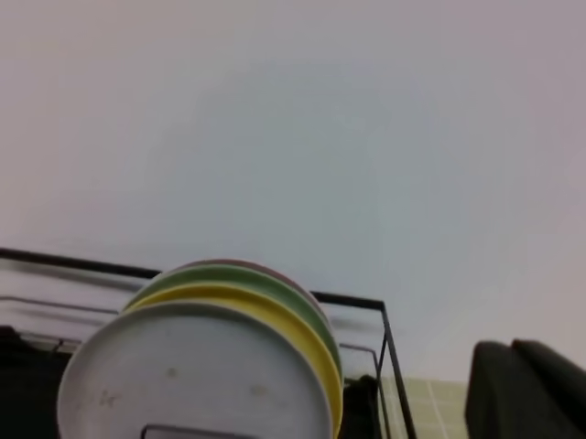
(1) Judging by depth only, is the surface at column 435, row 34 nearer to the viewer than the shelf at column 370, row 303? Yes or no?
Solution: yes
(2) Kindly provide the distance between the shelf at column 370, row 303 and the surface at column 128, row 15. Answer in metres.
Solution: Roughly 0.367 metres in a straight line.
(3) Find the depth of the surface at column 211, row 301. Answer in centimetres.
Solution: It's about 38.1 centimetres away.
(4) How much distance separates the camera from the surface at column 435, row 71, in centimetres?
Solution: Somewhere near 49.4 centimetres.
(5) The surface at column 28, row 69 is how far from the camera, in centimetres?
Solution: Maybe 51.0 centimetres.
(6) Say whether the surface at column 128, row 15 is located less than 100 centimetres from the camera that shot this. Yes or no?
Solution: yes
